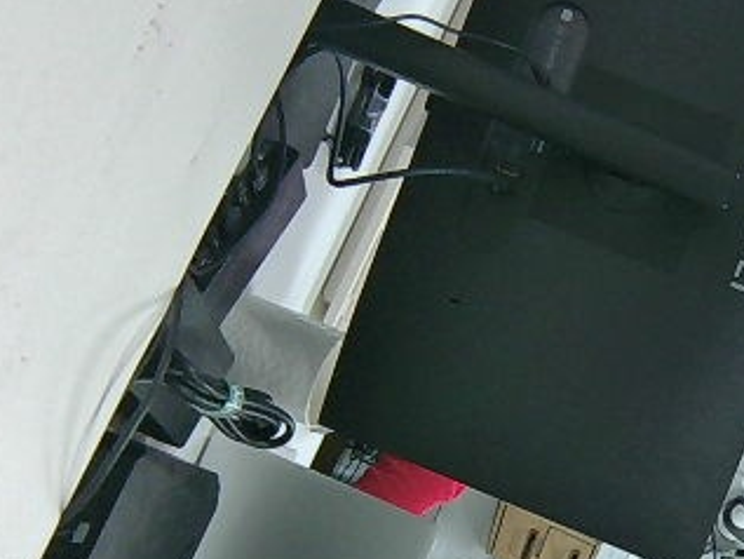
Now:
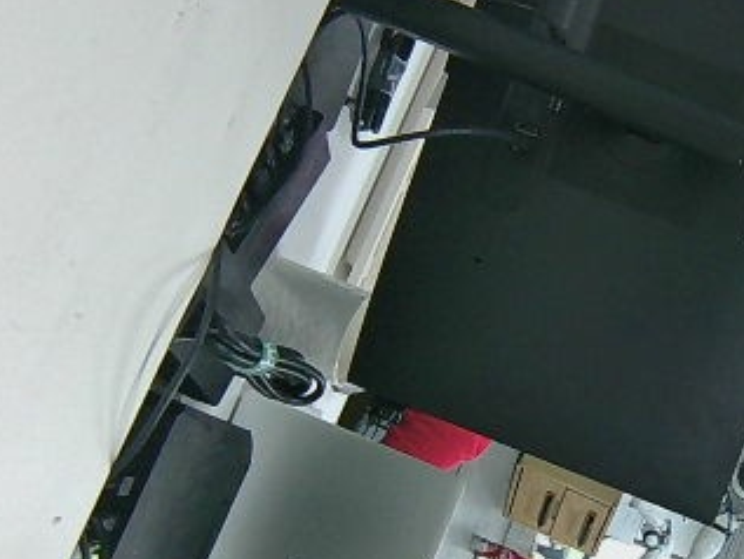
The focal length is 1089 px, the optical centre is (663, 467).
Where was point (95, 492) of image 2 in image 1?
[44, 539]
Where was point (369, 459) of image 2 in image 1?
[342, 501]
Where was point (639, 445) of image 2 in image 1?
[618, 492]
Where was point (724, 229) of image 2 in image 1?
[707, 273]
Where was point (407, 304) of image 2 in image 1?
[381, 345]
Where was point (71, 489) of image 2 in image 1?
[17, 538]
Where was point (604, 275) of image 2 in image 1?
[584, 319]
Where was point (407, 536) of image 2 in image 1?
out of view
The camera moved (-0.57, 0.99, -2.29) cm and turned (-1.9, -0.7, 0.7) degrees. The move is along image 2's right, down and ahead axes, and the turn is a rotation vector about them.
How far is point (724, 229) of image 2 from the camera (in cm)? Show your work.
Same point in image 1: (707, 273)
Lens distortion: small
With the camera's turn undone = (707, 273) rotated by (1.9, 0.7, -0.7) degrees = (718, 235)
Parallax in x = 718 - 724 = -6 px, too small to triangulate
Depth by eye ≈ 82.3 cm
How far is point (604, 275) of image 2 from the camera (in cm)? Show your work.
Same point in image 1: (584, 319)
Lens distortion: small
With the camera's turn undone = (584, 319) rotated by (1.9, 0.7, -0.7) degrees = (595, 283)
Parallax in x = 595 - 604 = -9 px, too small to triangulate
Depth by eye ≈ 83.1 cm
